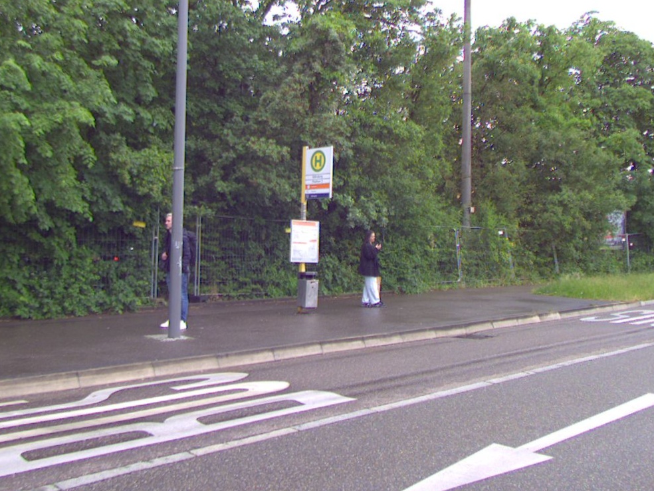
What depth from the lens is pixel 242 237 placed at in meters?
19.1

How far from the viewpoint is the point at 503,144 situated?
27.7m

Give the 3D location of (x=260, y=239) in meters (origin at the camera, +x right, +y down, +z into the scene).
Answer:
(-1.79, -0.16, 17.58)

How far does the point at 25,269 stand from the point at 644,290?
1716cm

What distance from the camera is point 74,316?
12.1 m

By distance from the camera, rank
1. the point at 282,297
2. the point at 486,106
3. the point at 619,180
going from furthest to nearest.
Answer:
the point at 619,180
the point at 486,106
the point at 282,297

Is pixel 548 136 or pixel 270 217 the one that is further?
pixel 548 136

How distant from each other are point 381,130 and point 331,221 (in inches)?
113

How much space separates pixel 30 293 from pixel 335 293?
8.15 metres

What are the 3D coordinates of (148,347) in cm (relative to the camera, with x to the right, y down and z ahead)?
(-244, 134, 884)

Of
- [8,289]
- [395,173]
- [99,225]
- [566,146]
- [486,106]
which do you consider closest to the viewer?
[8,289]

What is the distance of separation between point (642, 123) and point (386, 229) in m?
23.1

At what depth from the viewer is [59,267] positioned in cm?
1274

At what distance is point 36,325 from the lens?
37.4ft

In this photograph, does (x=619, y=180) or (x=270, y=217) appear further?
(x=619, y=180)

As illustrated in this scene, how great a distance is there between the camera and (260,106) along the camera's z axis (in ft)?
48.9

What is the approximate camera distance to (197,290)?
15.1 metres

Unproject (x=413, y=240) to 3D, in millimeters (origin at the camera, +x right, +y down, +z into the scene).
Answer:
(2599, -148, 20461)

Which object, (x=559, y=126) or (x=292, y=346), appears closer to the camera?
(x=292, y=346)

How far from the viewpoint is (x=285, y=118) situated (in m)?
16.2

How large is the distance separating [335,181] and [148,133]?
4.66 m

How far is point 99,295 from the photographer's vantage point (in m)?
12.9

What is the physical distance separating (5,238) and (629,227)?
1212 inches
